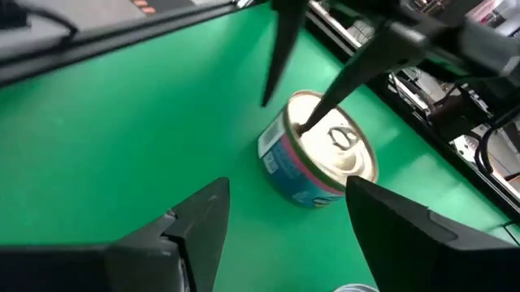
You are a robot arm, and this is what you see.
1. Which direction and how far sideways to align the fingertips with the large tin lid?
4.4 centimeters to the right
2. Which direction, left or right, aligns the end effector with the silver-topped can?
right
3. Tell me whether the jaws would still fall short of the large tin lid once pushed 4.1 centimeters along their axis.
yes
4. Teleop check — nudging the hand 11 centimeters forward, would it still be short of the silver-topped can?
no
